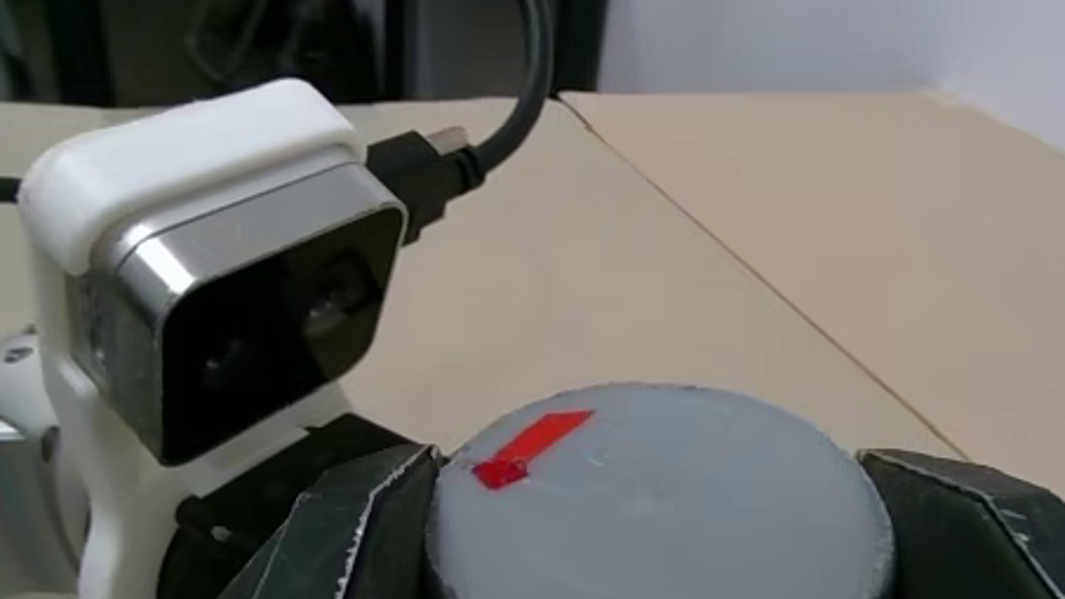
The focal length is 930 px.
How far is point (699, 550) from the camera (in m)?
0.087
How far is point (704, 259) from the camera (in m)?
0.496
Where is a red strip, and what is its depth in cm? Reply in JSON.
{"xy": [504, 470], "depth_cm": 9.9}
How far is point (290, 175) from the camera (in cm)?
12.9
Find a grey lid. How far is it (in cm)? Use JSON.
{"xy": [666, 583], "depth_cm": 8.4}
